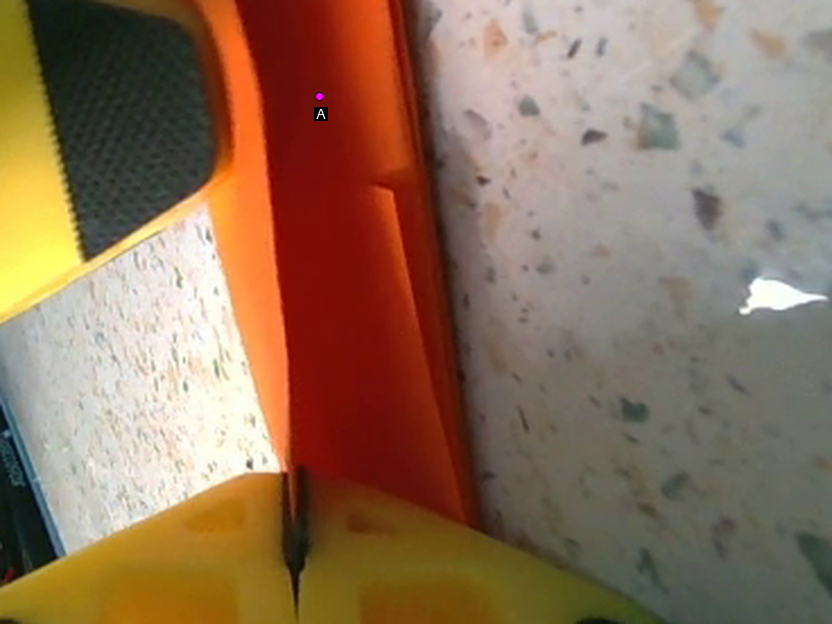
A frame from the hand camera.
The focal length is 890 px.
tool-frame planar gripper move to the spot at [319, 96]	0.00 meters right, 0.04 meters up
